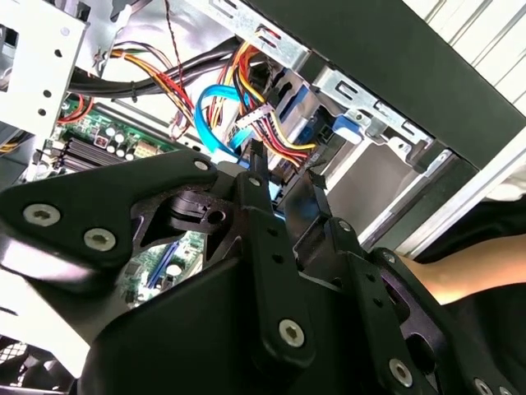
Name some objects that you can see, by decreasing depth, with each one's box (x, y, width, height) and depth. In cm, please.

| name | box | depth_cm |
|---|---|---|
| black heat sink | [58, 137, 67, 35] | 32.1 |
| green motherboard | [51, 101, 126, 59] | 31.4 |
| multicolored power cable | [112, 49, 82, 77] | 24.2 |
| black cable bundle | [68, 37, 171, 62] | 21.8 |

